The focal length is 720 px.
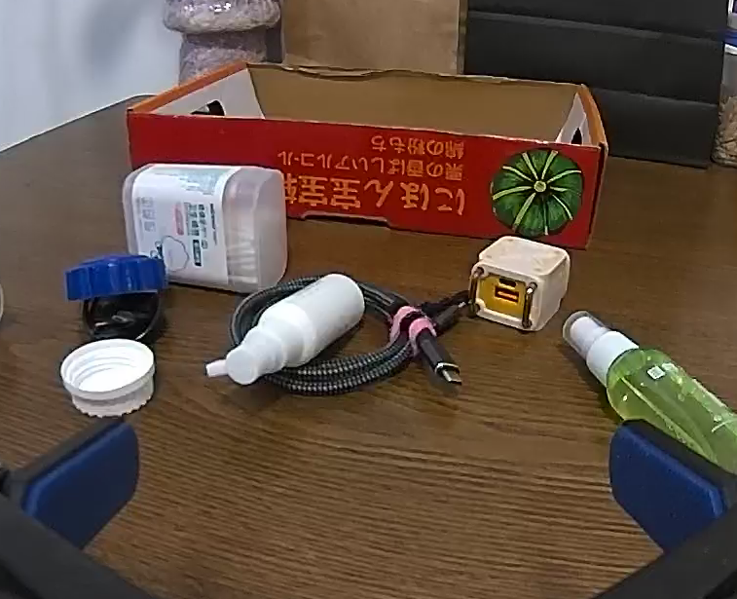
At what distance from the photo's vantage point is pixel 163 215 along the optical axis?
38.2 centimetres

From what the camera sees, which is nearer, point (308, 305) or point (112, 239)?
point (308, 305)

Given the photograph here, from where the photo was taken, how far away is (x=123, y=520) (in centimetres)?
24.3

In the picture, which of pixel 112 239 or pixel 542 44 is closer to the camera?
pixel 112 239

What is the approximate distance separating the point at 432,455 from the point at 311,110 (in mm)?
490

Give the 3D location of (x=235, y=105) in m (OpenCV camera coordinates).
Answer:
(-0.126, -0.181, 0.656)

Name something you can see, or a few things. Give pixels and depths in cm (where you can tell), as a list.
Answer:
- white spray bottle (300, 327): 30.3 cm
- blue cap (115, 279): 34.3 cm
- open red cardboard box (376, 184): 47.4 cm
- coiled cable (366, 350)
- clear cotton swab box (205, 228)
- white lid (110, 376): 29.5 cm

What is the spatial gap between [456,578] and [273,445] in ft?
0.314

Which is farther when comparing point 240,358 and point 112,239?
point 112,239

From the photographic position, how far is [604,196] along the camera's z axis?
0.561 m

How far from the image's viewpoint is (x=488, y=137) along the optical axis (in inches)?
17.38

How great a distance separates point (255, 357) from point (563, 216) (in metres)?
0.257

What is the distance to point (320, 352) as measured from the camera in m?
0.349

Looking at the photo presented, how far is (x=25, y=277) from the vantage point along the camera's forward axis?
41.3cm

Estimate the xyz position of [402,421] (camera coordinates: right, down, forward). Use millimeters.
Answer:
(14, 51, 302)

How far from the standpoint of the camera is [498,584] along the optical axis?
22.2 centimetres

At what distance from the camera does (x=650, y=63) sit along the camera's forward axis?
63.3cm

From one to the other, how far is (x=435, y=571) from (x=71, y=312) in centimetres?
25.1
